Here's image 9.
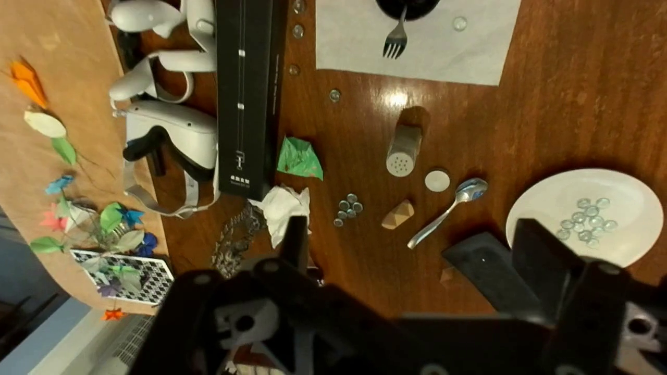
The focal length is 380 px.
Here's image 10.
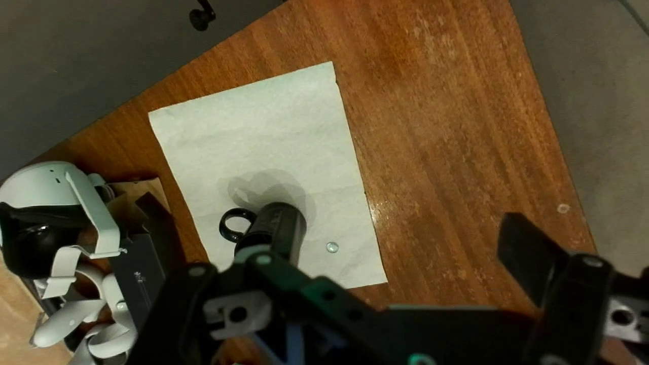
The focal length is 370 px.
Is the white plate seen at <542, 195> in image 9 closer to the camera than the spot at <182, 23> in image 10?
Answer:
Yes.
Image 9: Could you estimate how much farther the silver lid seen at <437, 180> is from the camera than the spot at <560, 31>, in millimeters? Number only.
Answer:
151
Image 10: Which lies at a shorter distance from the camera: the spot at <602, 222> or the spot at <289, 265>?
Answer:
spot at <289, 265>
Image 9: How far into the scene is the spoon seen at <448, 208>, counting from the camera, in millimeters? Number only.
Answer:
689
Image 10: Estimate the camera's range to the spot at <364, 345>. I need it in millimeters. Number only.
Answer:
73
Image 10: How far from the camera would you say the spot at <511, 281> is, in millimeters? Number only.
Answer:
569
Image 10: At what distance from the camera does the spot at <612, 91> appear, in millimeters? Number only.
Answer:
1153
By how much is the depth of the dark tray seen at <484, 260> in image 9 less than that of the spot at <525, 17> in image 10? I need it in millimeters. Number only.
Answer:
414
